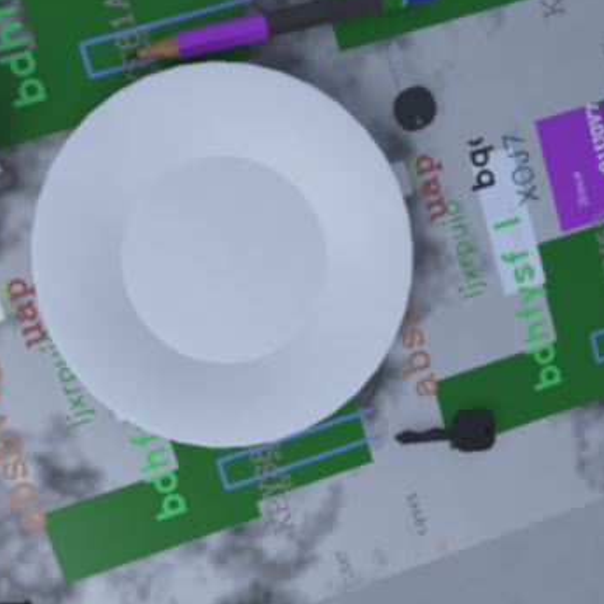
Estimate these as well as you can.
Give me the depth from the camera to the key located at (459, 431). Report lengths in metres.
0.356
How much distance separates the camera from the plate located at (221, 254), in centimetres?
33.4
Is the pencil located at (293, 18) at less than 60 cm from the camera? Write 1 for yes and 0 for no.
1
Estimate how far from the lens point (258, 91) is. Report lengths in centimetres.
32.4
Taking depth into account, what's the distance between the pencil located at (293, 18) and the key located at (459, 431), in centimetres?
20.2
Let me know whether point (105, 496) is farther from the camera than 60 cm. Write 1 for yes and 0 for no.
0
